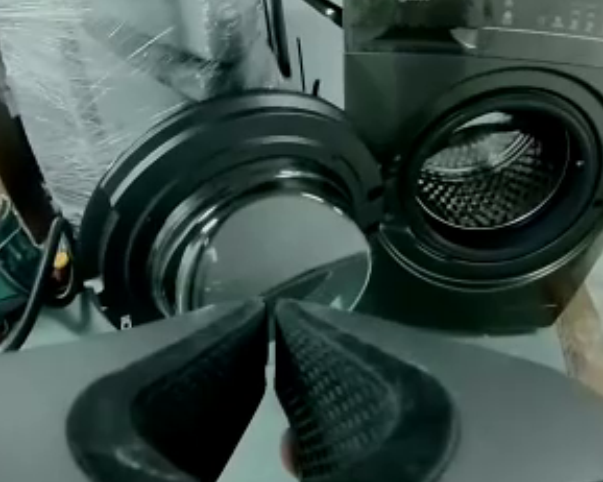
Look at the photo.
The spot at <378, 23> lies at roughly 38 cm from the camera.
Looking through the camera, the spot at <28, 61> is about 49 cm away.
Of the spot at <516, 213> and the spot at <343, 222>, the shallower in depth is the spot at <343, 222>.
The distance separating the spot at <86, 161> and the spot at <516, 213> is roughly 104 cm.
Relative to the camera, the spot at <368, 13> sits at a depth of 38 cm.
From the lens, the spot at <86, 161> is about 65 cm away.
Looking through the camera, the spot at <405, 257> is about 69 cm away.
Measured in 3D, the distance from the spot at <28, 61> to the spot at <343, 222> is 79 cm.
